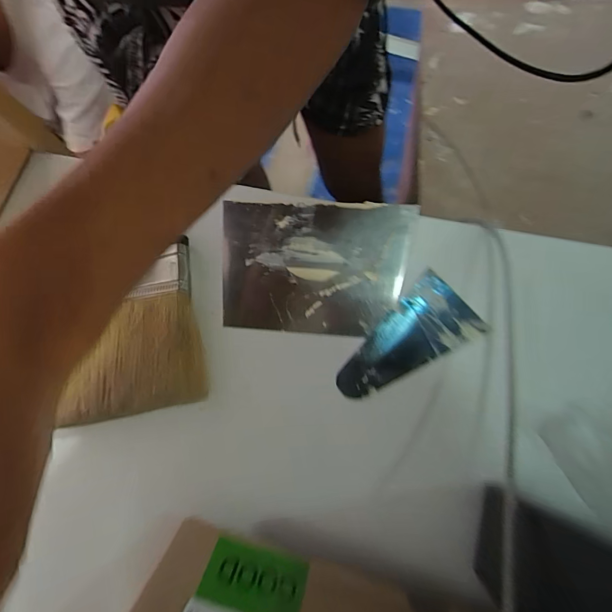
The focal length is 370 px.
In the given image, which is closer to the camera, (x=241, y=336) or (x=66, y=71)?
(x=241, y=336)

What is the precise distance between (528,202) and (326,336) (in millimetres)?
387

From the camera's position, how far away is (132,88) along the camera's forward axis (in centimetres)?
41.3

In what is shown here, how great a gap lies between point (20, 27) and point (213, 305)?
2.401 feet

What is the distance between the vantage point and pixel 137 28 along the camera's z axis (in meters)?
0.376

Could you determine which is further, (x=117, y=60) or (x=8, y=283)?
(x=117, y=60)

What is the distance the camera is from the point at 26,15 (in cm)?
61.6

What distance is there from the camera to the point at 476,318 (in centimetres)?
23.9

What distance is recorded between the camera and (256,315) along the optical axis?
0.261 meters

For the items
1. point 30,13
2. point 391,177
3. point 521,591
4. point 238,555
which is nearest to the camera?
point 521,591

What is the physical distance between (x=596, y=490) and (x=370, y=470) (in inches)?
4.64

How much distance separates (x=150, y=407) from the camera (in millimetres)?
228

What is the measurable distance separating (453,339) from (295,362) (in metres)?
0.103

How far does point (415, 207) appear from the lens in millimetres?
269

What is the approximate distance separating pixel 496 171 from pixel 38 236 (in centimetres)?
57.2

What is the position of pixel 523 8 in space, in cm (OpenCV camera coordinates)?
(32.5, -44.3, 55.8)

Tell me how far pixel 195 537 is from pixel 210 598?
0.095 feet

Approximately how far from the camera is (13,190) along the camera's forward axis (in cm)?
32.0

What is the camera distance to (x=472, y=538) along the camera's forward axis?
200 millimetres

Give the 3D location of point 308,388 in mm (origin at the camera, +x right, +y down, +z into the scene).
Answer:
(2, 53, 243)

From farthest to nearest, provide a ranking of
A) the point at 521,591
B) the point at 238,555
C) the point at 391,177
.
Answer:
1. the point at 391,177
2. the point at 238,555
3. the point at 521,591

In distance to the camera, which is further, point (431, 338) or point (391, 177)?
point (391, 177)

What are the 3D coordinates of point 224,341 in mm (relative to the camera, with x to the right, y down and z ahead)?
(-56, 25, 258)
